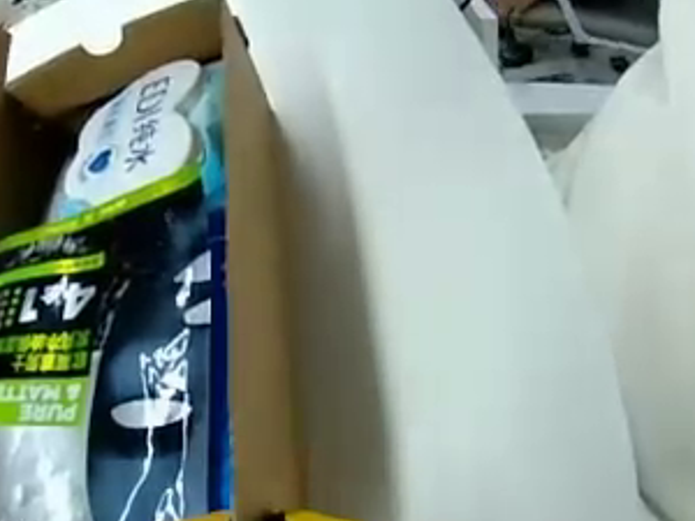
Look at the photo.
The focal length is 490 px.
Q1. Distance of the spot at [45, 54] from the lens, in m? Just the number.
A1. 0.500

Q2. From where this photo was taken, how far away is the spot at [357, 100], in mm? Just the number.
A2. 300

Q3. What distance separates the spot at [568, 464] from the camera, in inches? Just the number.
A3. 6.4

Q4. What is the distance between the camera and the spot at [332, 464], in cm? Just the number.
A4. 17.7

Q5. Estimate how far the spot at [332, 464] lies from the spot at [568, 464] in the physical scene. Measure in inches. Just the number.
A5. 3.7

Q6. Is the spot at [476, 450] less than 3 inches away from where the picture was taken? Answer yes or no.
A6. no

